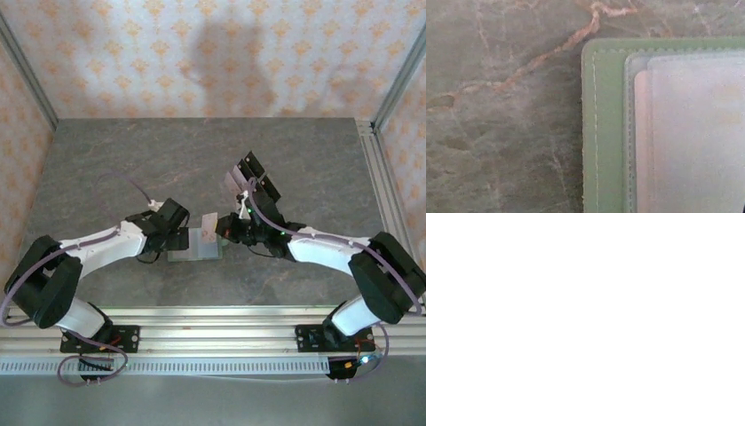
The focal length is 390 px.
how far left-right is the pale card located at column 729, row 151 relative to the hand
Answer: The off-center distance of the pale card located at column 729, row 151 from the gripper centerline is 5.2 centimetres to the right.
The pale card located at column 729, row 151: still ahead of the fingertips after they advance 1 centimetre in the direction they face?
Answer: yes
